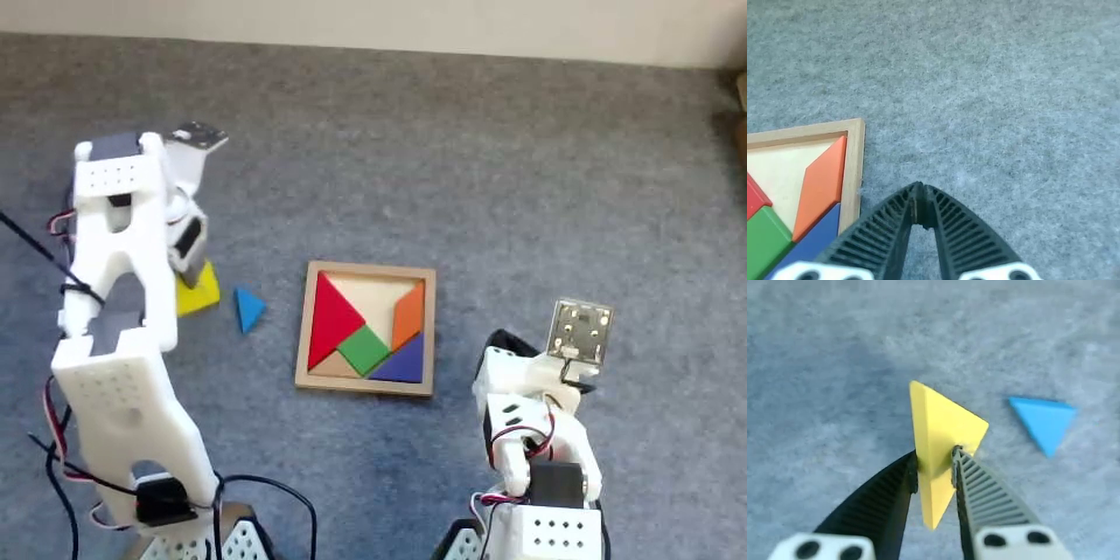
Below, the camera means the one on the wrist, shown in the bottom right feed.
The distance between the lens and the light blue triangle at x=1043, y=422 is 13.6 centimeters.
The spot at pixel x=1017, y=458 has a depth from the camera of 15.8 centimeters.
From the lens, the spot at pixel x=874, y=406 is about 13.7 centimeters away.
